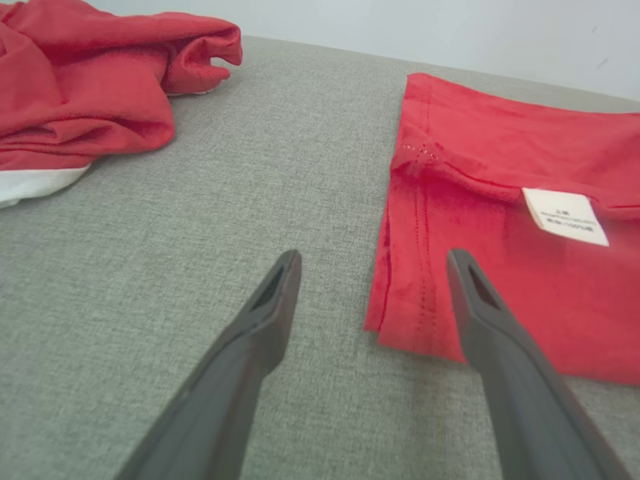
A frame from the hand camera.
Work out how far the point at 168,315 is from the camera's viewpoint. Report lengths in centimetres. 14.2
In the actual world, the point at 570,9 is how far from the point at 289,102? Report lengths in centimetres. 41.6
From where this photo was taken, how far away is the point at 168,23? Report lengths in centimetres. 22.5
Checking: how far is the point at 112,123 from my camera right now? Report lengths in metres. 0.188
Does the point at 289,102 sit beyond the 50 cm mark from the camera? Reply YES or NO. NO
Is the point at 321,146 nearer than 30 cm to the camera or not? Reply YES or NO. YES
